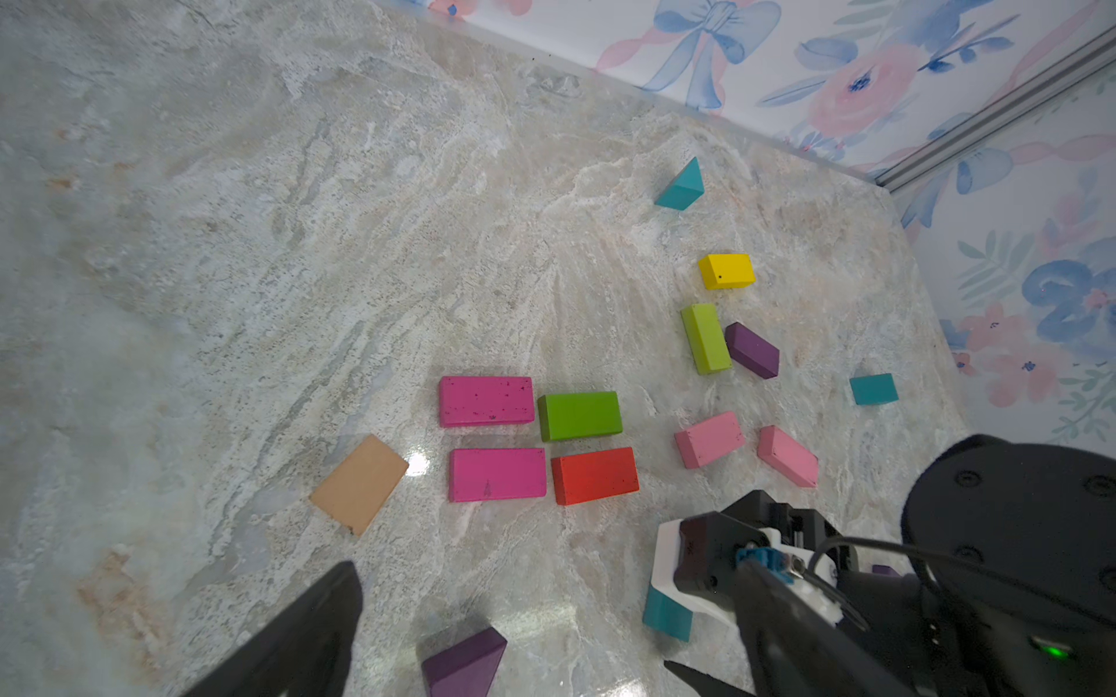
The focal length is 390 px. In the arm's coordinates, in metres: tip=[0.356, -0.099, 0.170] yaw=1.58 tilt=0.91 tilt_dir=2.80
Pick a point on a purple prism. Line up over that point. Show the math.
Purple prism: pixel (459, 674)
Going straight down, the gripper lands at: (441, 539)
Offset right in the picture ≈ 0.009 m
Offset up in the picture ≈ -0.055 m
Picture right, in the arm's axes = (cos(yaw), sin(yaw)) = (cos(1.58), sin(1.58)) = (-0.009, 1.000)
Picture up, in the arm's axes = (-sin(yaw), cos(yaw)) = (-1.000, -0.009)
Move = offset right × picture right + offset up × picture up = 0.009 × (-0.009, 1.000) + (-0.055) × (-1.000, -0.009) = (0.055, 0.009) m
New position = tip + move = (0.356, -0.099) + (0.055, 0.009) = (0.411, -0.090) m
Length of the move = √(0.055² + 0.009²) = 0.056 m
Already lined up (within 0.02 m)? 0.056 ≥ 0.02, so no
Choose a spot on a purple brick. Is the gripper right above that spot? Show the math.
Purple brick: pixel (750, 349)
Going straight down, the gripper lands at: (441, 539)
Offset right in the picture ≈ 0.273 m
Offset up in the picture ≈ 0.150 m
Picture right, in the arm's axes = (cos(yaw), sin(yaw)) = (cos(1.58), sin(1.58)) = (-0.009, 1.000)
Picture up, in the arm's axes = (-sin(yaw), cos(yaw)) = (-1.000, -0.009)
Move = offset right × picture right + offset up × picture up = 0.273 × (-0.009, 1.000) + 0.150 × (-1.000, -0.009) = (-0.152, 0.272) m
New position = tip + move = (0.356, -0.099) + (-0.152, 0.272) = (0.204, 0.173) m
Length of the move = √((-0.152)² + 0.272²) = 0.312 m
Lined up (within 0.02 m)? 0.312 ≥ 0.02, so no
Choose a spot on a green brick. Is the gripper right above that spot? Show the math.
Green brick: pixel (583, 415)
Going straight down, the gripper lands at: (441, 539)
Offset right in the picture ≈ 0.089 m
Offset up in the picture ≈ 0.074 m
Picture right, in the arm's axes = (cos(yaw), sin(yaw)) = (cos(1.58), sin(1.58)) = (-0.009, 1.000)
Picture up, in the arm's axes = (-sin(yaw), cos(yaw)) = (-1.000, -0.009)
Move = offset right × picture right + offset up × picture up = 0.089 × (-0.009, 1.000) + 0.074 × (-1.000, -0.009) = (-0.075, 0.088) m
New position = tip + move = (0.356, -0.099) + (-0.075, 0.088) = (0.281, -0.011) m
Length of the move = √((-0.075)² + 0.088²) = 0.116 m
Lined up (within 0.02 m)? 0.116 ≥ 0.02, so no
